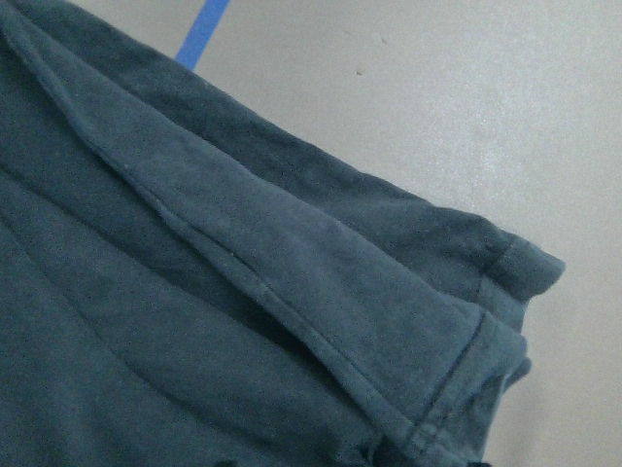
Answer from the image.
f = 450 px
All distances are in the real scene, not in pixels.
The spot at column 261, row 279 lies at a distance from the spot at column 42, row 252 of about 8.2 centimetres.
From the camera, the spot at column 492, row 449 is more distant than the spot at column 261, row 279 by 2.6 centimetres.
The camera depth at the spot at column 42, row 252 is 16.5 centimetres.
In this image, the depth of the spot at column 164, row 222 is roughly 17.0 centimetres.
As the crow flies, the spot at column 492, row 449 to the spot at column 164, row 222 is 16.2 centimetres.
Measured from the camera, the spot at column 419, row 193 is 20.3 centimetres away.
